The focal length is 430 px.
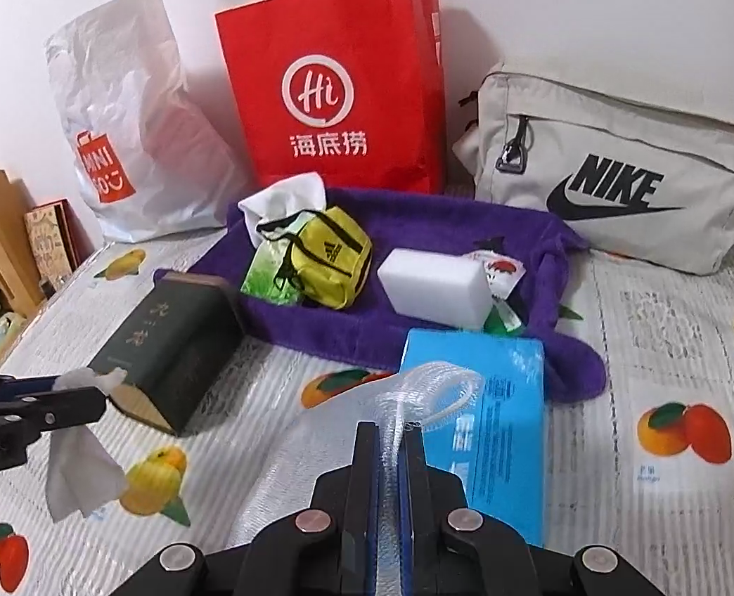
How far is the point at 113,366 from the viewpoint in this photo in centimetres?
28.0

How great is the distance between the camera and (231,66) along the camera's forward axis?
17.37 inches

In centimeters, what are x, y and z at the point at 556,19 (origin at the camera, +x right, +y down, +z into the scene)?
(22.9, -35.3, 42.1)

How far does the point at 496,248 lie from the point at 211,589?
41.1 cm

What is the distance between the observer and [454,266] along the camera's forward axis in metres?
0.31

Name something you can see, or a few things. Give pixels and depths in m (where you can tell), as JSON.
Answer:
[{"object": "clear bubble-wrap pouch", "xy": [439, 391]}, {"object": "blue tissue pack", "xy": [485, 430], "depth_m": 0.209}]

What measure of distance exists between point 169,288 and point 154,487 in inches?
6.48

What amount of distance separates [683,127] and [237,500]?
0.52 m

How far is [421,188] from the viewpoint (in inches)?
18.80

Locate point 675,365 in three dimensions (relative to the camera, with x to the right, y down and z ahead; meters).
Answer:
(0.251, 0.051, 0.284)

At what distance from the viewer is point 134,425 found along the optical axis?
12.41 inches

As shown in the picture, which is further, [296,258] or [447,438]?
[296,258]

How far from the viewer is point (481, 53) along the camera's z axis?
474 millimetres

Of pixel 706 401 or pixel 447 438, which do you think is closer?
pixel 447 438

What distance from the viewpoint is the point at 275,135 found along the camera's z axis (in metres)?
0.49

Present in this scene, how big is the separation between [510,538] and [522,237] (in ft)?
1.29

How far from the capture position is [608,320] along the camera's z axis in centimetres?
33.4
